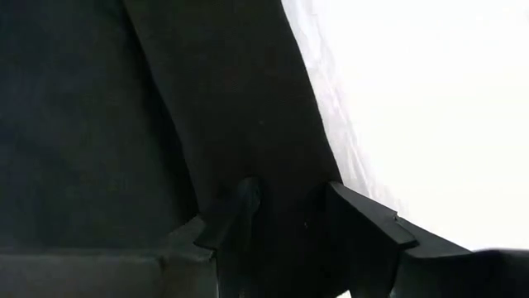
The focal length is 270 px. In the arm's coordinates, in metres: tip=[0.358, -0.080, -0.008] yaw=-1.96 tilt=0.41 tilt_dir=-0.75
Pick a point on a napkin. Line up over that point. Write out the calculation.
Napkin: at (288, 190)
Spot straight below the gripper: (289, 197)
Offset right in the picture: about 0.000 m
Offset up in the picture: about 0.003 m
Picture right, in the arm's axes = (cos(yaw), sin(yaw)) = (cos(-1.96), sin(-1.96)) = (-0.379, -0.925)
Picture up, in the arm's axes = (-sin(yaw), cos(yaw)) = (0.925, -0.379)
Move = offset right * picture right + offset up * picture up = 0.000 * (-0.379, -0.925) + 0.003 * (0.925, -0.379) = (0.003, -0.001) m
Target = tip + move = (0.358, -0.080) + (0.003, -0.001) = (0.361, -0.081) m
Length of the move = sqrt(0.003^2 + (-0.001)^2) = 0.003 m
Lined up before moving (within 0.02 m)? 0.003 < 0.02, so yes
